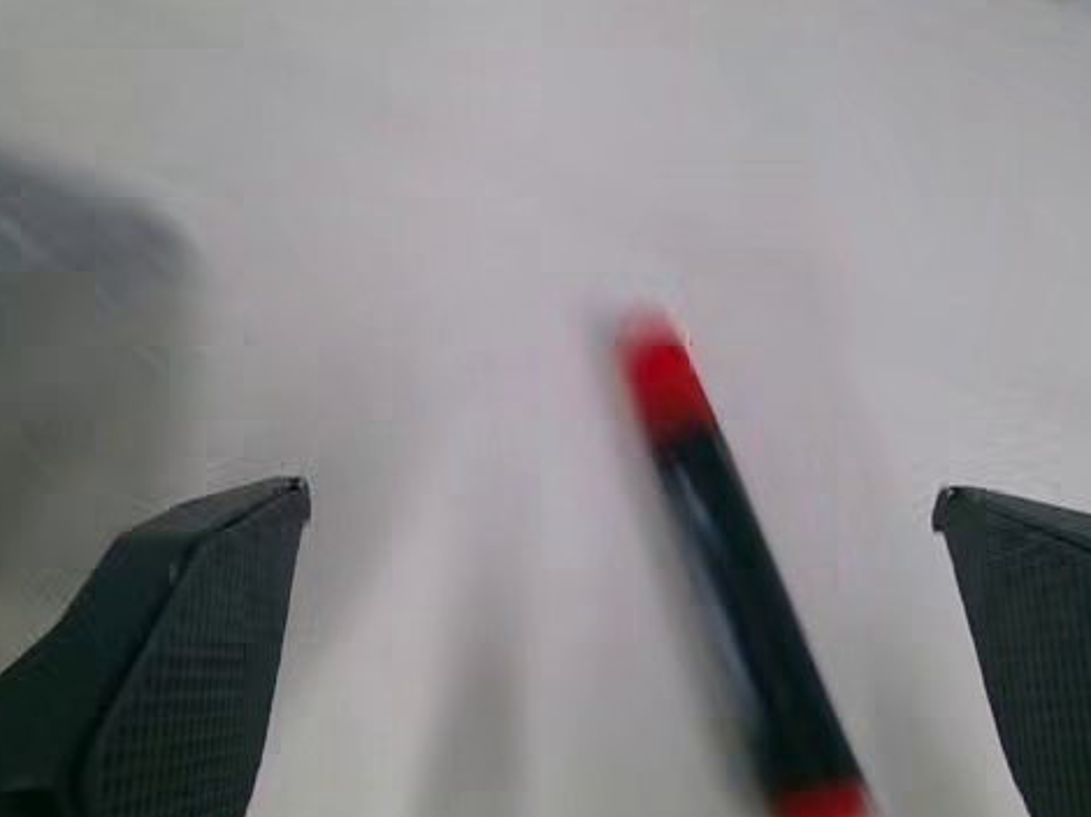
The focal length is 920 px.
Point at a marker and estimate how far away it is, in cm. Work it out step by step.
Pixel: (741, 586)
Endpoints: (692, 599), (776, 565)
Size in pixels = sqrt((776 - 692)**2 + (599 - 565)**2) = 91 px
Physical size ~ 2.0 cm
Depth = focal length * physical size / size in pixels = 920 * 2.0 / 91 = 20.2 cm
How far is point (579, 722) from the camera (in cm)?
18.3
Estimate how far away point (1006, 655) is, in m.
0.088
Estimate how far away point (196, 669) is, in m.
0.071
